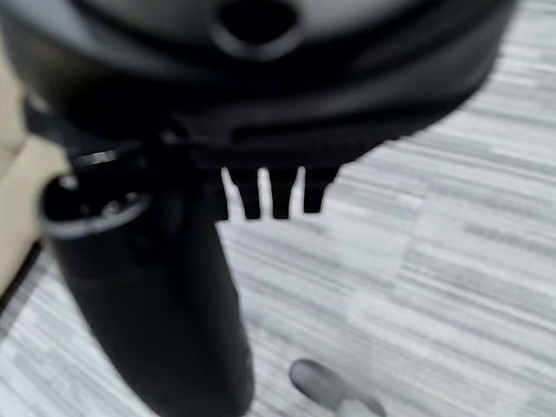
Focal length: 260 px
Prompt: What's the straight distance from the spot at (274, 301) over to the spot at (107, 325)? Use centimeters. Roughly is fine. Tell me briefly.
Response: Just about 57 cm.

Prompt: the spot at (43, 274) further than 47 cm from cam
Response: yes

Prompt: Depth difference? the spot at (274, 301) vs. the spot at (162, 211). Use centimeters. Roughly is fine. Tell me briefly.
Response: 55 cm, approximately.

